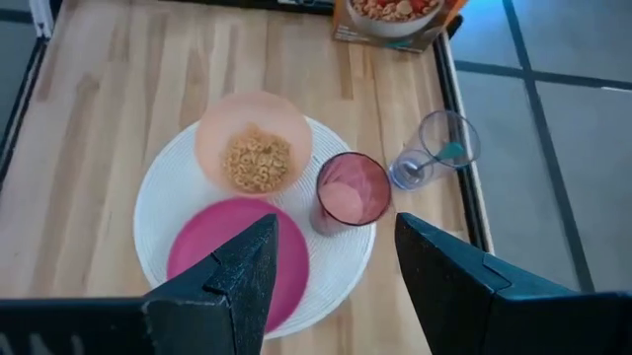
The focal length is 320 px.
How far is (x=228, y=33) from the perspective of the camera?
2.052ft

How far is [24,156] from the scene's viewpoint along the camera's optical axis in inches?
19.16

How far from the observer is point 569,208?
159.2 centimetres

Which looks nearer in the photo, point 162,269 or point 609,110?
point 162,269

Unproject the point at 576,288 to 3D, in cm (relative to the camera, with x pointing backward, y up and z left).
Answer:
(-144.7, -50.5, -118.5)

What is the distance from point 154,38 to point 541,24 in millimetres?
2391

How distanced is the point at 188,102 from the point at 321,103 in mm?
237

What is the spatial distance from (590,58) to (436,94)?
2.082m

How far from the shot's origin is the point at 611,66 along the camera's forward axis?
6.579 feet

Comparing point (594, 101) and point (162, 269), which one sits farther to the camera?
point (594, 101)

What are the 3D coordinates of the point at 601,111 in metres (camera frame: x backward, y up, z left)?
(-1.855, 0.382, -1.668)

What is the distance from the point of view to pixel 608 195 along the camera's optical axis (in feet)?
5.436

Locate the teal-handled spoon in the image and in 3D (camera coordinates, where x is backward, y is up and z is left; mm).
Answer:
(446,154), at (-459, 33, -188)

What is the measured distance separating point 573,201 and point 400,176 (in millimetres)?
1592

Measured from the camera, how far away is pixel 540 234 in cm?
151.4

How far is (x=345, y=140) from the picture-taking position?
0.581 meters

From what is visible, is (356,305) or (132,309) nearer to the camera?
(132,309)

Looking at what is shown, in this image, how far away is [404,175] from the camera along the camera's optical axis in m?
0.517
